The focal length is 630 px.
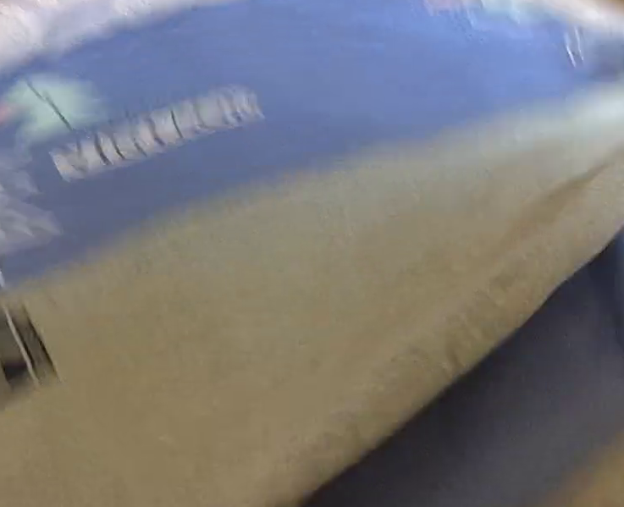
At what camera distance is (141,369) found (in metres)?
0.269

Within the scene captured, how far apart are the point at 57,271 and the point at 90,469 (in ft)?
0.505

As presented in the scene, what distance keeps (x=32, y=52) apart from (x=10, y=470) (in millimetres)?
559

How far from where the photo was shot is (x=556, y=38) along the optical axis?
2.125ft

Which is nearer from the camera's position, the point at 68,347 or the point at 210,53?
the point at 68,347

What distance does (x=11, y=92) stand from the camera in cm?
58.8

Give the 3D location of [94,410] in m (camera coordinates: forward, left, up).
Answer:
(0.248, 0.091, -0.065)

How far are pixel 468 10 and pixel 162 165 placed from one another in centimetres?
47.9

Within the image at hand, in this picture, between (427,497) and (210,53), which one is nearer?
(427,497)

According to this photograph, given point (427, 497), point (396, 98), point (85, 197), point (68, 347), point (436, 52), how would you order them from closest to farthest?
point (427, 497), point (68, 347), point (85, 197), point (396, 98), point (436, 52)

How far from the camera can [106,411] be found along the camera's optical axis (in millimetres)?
246

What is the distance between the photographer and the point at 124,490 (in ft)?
0.681

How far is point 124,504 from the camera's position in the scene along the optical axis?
20.2cm

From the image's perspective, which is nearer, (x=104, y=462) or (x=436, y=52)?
(x=104, y=462)

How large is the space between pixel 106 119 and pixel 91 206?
0.140 m

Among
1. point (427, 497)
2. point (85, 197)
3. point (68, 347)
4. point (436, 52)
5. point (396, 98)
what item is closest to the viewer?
point (427, 497)

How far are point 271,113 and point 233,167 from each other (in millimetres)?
88

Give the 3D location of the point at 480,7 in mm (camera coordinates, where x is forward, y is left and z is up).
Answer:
(736, -217, 317)

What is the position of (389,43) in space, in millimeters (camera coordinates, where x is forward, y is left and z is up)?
(621, -83, 217)

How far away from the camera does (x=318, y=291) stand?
0.306 metres

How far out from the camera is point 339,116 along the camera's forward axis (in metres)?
0.485

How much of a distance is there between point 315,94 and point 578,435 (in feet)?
1.186

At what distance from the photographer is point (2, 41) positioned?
0.612m
